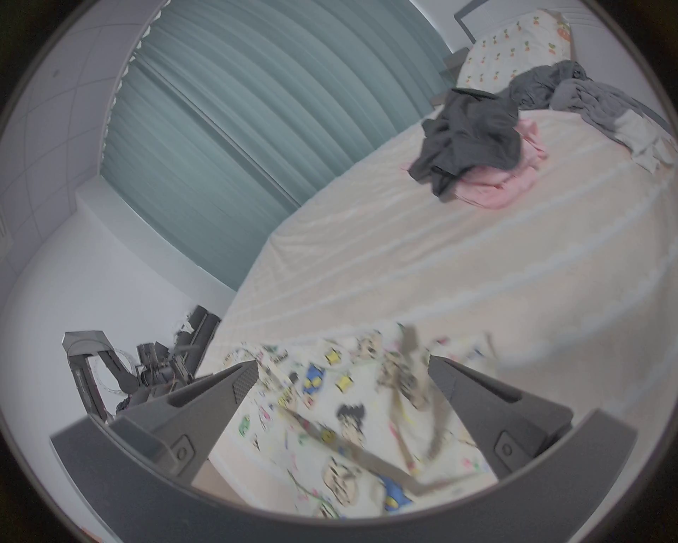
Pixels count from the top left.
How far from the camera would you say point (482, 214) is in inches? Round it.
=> 9
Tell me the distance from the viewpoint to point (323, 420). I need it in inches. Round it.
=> 8
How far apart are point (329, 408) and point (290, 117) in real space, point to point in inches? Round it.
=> 61
